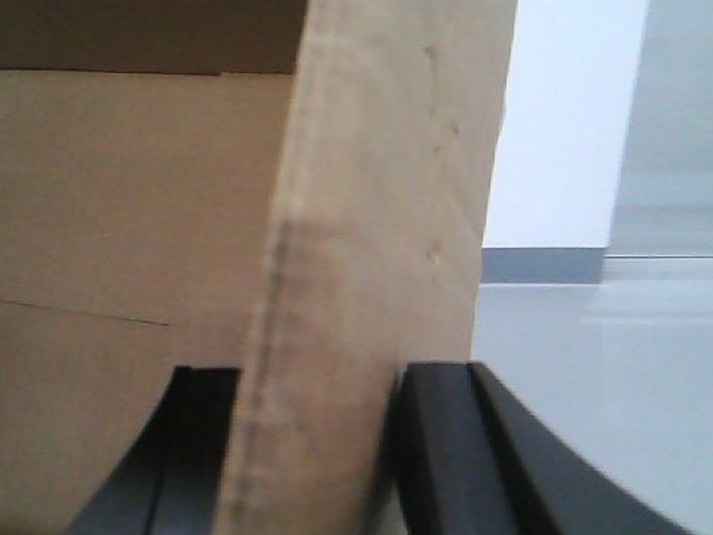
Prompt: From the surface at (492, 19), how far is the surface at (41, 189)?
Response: 27.4 cm

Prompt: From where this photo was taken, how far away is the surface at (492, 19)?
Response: 18.6 cm

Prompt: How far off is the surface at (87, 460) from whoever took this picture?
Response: 34.0 cm

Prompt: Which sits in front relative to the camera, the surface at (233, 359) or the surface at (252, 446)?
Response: the surface at (252, 446)

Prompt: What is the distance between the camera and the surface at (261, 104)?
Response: 36.1 cm

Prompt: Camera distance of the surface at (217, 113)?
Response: 37.0 cm

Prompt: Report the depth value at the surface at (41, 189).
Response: 37.4 cm

